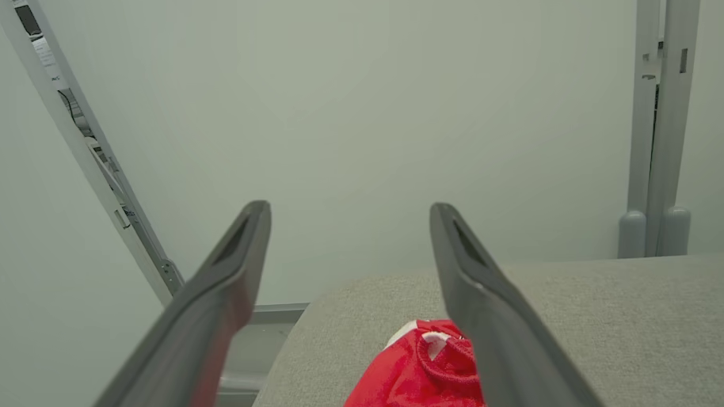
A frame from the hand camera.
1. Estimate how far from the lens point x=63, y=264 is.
Point x=63, y=264 appears at a camera distance of 528 millimeters.
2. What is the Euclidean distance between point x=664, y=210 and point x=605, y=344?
Straight-line distance, point x=664, y=210 to point x=605, y=344: 470 millimeters.
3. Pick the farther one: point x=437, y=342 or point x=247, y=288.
Of the two, point x=437, y=342 and point x=247, y=288, the farther is point x=437, y=342.
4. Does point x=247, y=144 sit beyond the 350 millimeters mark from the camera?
Yes.
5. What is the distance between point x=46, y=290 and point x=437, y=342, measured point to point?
The distance from point x=46, y=290 to point x=437, y=342 is 539 millimeters.
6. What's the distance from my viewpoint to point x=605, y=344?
Point x=605, y=344 sits 319 millimeters from the camera.
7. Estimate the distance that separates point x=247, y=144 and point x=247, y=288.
Point x=247, y=144 and point x=247, y=288 are 721 millimeters apart.
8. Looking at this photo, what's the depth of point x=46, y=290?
The distance between the lens and point x=46, y=290 is 507 millimeters.
